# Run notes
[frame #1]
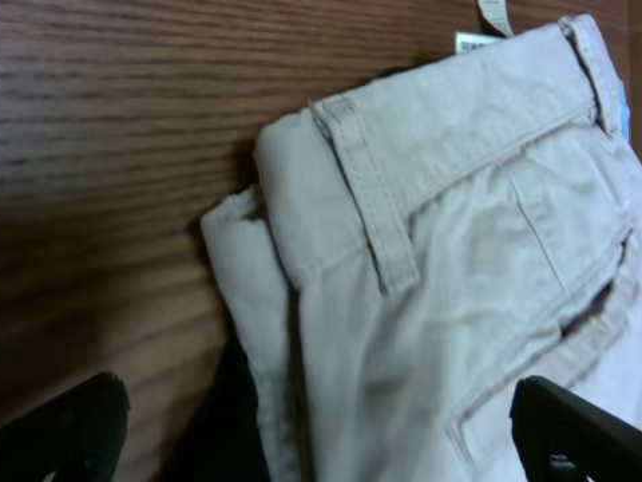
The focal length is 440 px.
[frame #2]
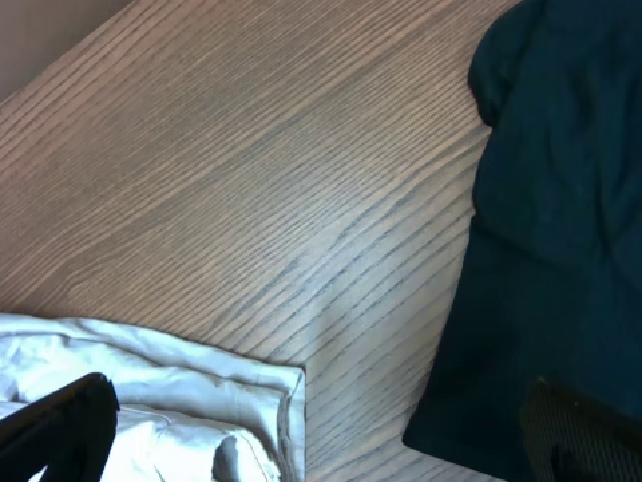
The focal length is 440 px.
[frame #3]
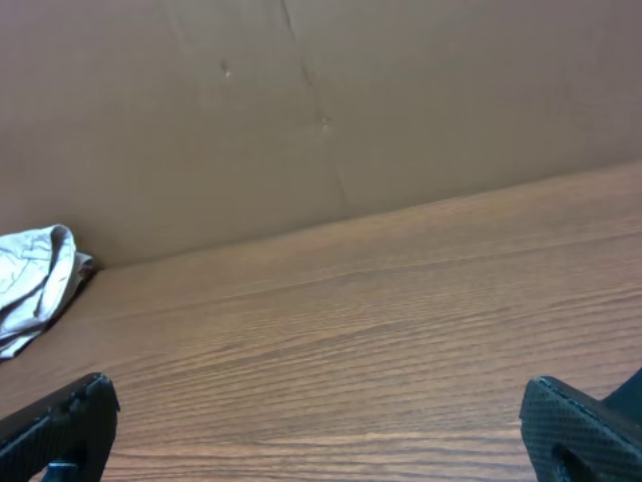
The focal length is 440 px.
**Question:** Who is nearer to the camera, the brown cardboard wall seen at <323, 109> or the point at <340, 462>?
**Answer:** the point at <340, 462>

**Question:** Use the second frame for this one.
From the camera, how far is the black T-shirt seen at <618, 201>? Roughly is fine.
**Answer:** 26 cm

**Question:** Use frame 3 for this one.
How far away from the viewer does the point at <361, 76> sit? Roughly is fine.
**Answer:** 56 cm

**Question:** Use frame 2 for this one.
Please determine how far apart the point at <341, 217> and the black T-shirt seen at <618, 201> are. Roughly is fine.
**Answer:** 17 cm

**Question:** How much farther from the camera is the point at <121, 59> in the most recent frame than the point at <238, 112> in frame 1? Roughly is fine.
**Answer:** 45 cm

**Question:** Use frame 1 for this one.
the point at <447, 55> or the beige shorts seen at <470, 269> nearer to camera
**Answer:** the beige shorts seen at <470, 269>

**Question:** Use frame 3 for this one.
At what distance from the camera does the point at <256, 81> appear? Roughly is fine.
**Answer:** 58 cm

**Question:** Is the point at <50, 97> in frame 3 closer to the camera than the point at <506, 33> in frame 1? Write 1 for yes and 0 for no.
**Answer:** 0

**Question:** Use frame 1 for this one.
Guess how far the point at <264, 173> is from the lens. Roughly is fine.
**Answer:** 12 cm

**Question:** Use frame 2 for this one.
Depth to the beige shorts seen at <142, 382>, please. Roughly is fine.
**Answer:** 31 cm

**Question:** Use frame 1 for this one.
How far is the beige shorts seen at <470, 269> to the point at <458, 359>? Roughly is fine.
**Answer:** 3 cm

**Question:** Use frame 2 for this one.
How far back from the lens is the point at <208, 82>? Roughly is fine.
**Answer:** 33 cm

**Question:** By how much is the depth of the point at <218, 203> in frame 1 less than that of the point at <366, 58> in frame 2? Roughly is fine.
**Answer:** 19 cm

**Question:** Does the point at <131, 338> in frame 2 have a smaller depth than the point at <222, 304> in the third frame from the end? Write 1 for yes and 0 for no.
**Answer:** 0

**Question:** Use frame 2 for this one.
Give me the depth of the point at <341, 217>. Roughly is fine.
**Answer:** 30 cm

